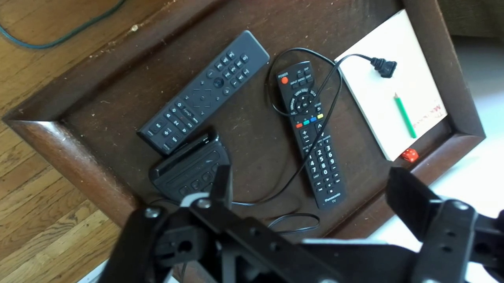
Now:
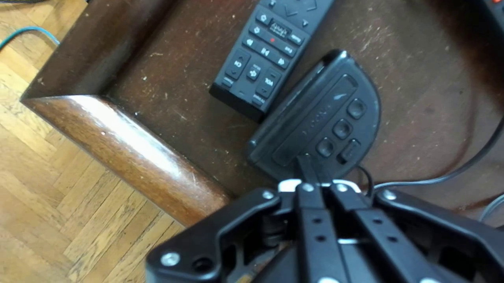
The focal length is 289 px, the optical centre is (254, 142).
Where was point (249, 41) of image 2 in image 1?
[168, 115]
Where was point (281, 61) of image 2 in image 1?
[184, 130]
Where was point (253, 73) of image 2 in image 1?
[166, 132]
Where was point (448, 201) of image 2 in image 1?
[258, 215]
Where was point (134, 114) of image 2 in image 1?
[80, 135]
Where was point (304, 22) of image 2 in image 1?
[202, 113]
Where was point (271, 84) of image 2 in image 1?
[176, 141]
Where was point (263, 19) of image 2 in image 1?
[179, 105]
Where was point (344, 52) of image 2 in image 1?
[217, 137]
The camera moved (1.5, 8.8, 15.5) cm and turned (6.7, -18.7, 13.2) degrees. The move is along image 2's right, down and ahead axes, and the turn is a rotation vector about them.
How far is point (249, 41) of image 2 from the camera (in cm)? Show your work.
In image 1: (168, 115)
Lens distortion: small
Corrected for the turn = (168, 115) rotated by (-6.7, 18.7, -13.2) degrees = (264, 158)
Shift in y = 158 - 41 = 117 px
Pixels from centre = 158 - 142 = 16 px
Depth = (focal length · move down - pixels from centre · move ahead) / shift = (289 · 8.8 - 16 · 15.5) / 117 = (2543.2 - 248) / 117 = 2295.2 / 117 = 19.6 cm
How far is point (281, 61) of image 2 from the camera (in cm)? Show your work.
In image 1: (184, 130)
Lens distortion: small
Corrected for the turn = (184, 130) rotated by (-6.7, 18.7, -13.2) degrees = (282, 169)
Shift in y = 169 - 61 = 108 px
Pixels from centre = 169 - 142 = 27 px
Depth = (focal length · move down - pixels from centre · move ahead) / shift = (289 · 8.8 - 27 · 15.5) / 108 = (2543.2 - 418.5) / 108 = 2124.7 / 108 = 19.7 cm
